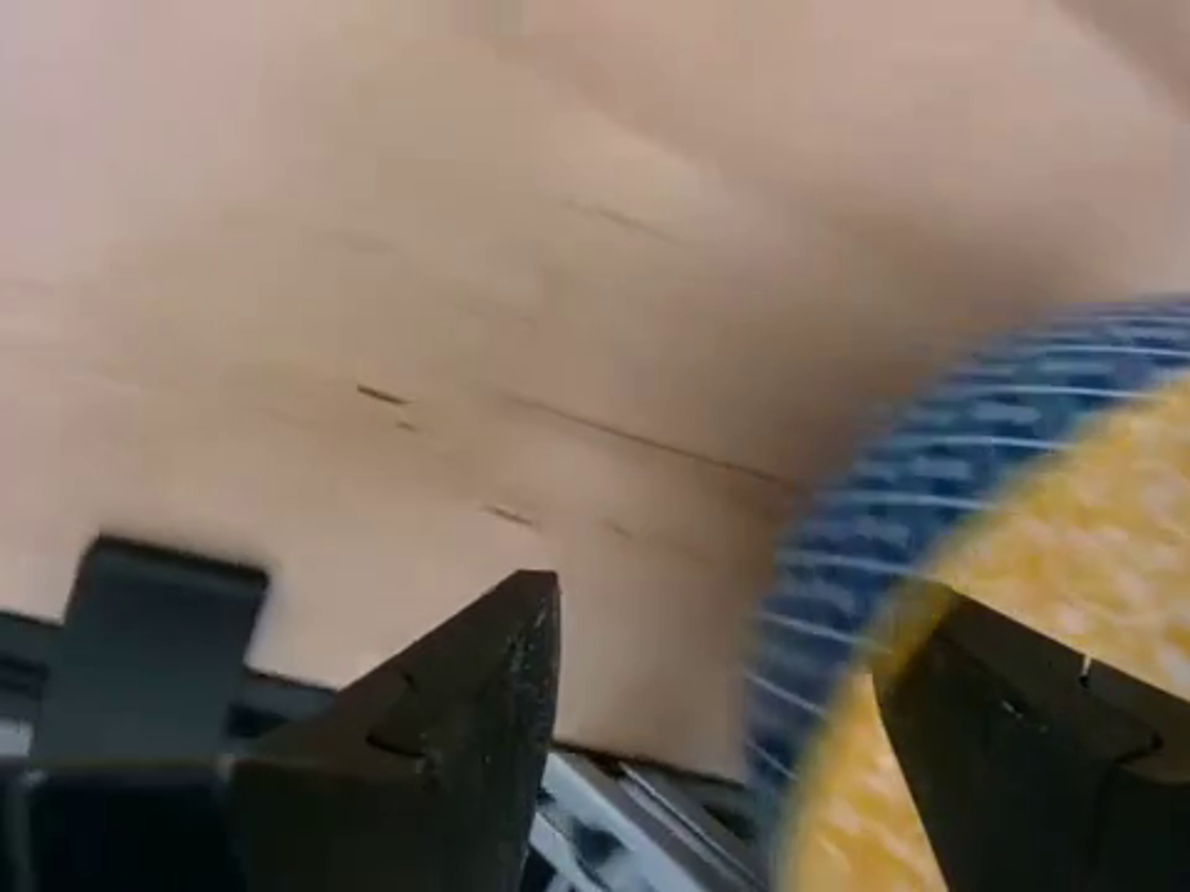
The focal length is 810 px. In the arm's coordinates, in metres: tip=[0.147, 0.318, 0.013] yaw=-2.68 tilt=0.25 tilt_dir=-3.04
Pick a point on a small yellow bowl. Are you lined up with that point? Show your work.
Small yellow bowl: at (1151, 618)
Spot straight below the gripper: (686, 519)
Gap right in the image ≈ 0.080 m
Gap up in the image ≈ -0.021 m
Image right, in the arm's axes = (cos(yaw), sin(yaw)) = (cos(-2.68), sin(-2.68)) = (-0.895, -0.445)
Image up, in the arm's axes = (-sin(yaw), cos(yaw)) = (0.445, -0.895)
Move = gap right × image right + gap up × image up = 0.080 × (-0.895, -0.445) + (-0.021) × (0.445, -0.895) = (-0.081, -0.017) m
New position = tip + move = (0.147, 0.318) + (-0.081, -0.017) = (0.066, 0.301) m
Distance to move = √((-0.081)² + (-0.017)²) = 0.083 m
Lined up (within 0.02 m)? 0.083 ≥ 0.02, so no
